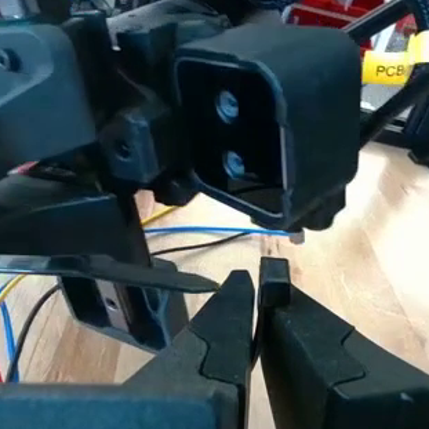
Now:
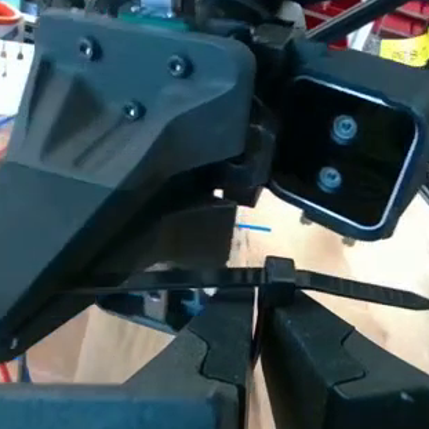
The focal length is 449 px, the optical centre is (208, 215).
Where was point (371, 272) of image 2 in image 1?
[406, 275]
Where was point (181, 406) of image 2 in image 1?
on the gripper
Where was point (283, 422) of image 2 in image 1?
on the gripper
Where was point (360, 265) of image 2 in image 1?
[393, 268]
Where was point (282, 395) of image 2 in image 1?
on the gripper
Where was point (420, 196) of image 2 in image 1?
out of view
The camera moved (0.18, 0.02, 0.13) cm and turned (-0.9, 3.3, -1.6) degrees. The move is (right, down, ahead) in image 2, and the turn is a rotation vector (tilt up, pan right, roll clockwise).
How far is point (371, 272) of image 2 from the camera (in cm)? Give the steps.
In image 1: (406, 275)
Lens distortion: small
With the camera's turn undone = (406, 275) rotated by (0.9, -3.3, 1.6) degrees = (374, 272)
Disparity in x = 374 − 371 = 3 px, too small to triangulate
Depth ≈ 34.0 cm
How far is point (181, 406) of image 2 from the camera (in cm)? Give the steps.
In image 1: it moves with the camera, so can't triangulate
Depth ≈ 3.4 cm
